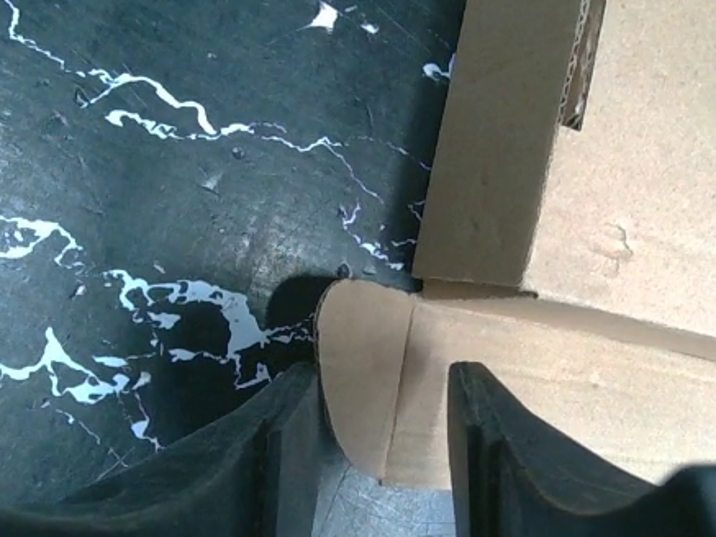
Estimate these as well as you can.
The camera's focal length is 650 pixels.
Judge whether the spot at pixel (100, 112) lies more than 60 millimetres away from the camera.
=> Yes.
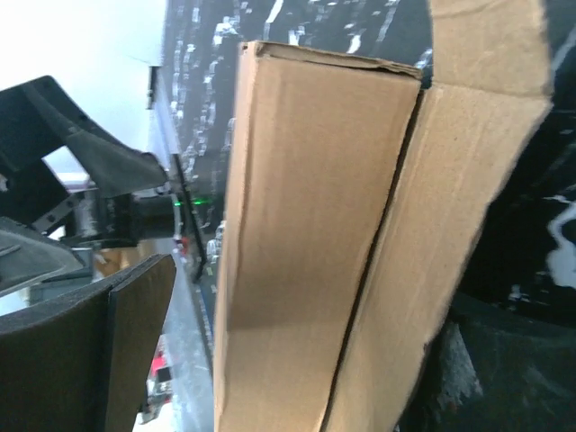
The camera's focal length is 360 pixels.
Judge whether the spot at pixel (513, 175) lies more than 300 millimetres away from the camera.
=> No.
